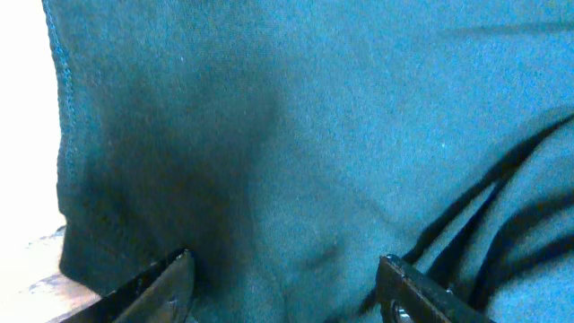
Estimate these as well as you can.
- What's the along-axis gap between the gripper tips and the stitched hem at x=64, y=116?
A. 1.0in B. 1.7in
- A
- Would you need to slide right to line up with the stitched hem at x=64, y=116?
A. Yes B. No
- B
